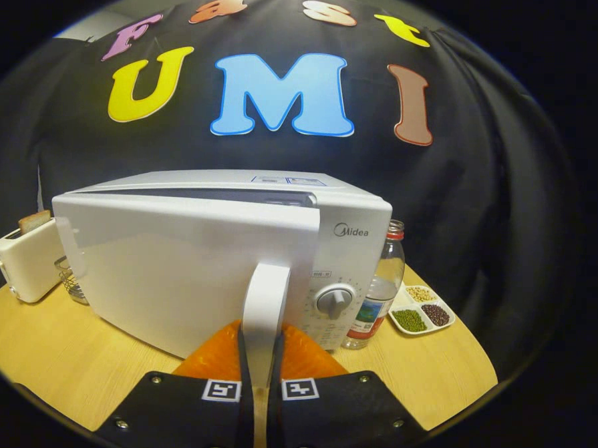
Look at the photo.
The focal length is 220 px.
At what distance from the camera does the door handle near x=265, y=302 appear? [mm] 102
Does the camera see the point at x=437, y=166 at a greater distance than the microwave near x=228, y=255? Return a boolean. True
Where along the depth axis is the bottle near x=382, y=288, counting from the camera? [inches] 8.6
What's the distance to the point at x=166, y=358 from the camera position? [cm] 18.8
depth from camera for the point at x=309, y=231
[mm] 112
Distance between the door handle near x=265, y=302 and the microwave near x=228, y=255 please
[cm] 3.6
